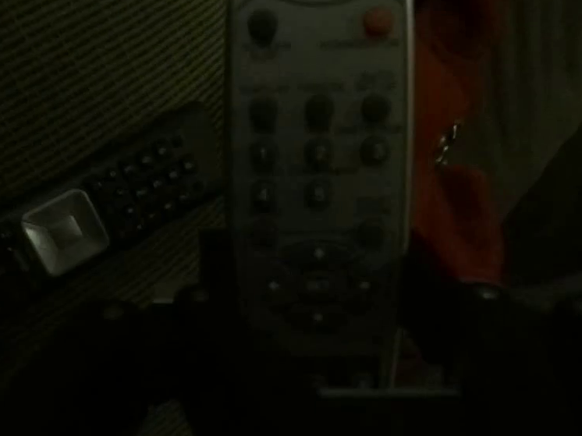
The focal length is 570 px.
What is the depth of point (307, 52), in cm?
14.0
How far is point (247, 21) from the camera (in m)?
0.139
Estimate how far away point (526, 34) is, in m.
0.712
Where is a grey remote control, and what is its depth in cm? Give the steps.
Location: (319, 72)
Opposite edges: (227, 168), (409, 171)
Size in pixels = √((409 − 227)² + (171 − 168)²) = 182 px
True size ≈ 4.6 cm
Distance = focal length × true size / size in pixels = 570 × 4.6 / 182 = 14.4 cm
